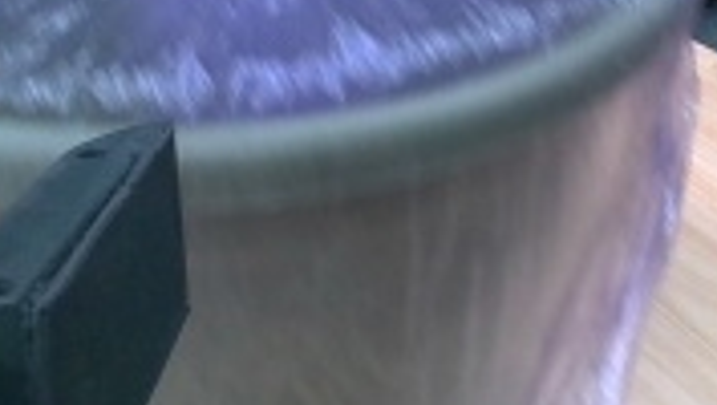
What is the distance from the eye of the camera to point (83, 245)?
0.07 metres

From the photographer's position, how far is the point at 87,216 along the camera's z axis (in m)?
0.08

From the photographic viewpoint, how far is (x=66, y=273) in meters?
0.07

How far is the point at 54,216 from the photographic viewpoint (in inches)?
3.07

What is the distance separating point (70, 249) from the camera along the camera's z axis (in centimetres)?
7.3

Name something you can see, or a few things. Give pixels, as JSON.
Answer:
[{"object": "bin", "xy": [220, 224]}]

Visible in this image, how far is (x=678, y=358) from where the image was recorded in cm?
34.7

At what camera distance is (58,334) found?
7.0 centimetres
